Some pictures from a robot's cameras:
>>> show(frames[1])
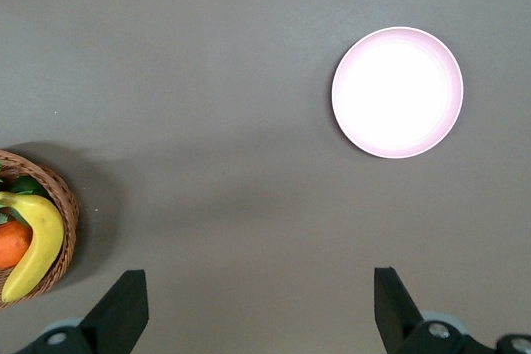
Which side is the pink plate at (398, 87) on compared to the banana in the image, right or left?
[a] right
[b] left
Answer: a
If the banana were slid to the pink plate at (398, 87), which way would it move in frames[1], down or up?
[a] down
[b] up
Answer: b
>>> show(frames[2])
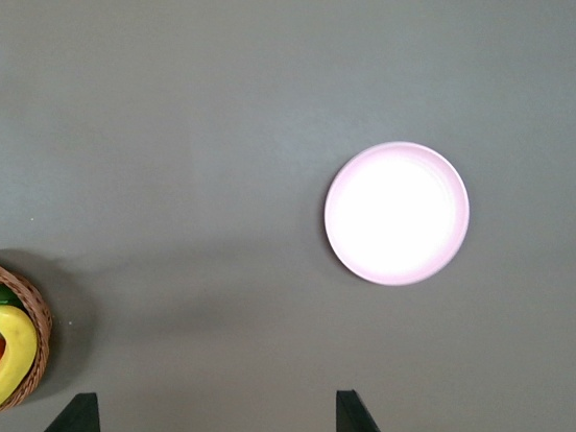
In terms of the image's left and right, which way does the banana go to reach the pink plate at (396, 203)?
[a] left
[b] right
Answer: b
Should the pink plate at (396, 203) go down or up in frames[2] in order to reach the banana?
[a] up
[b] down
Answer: b
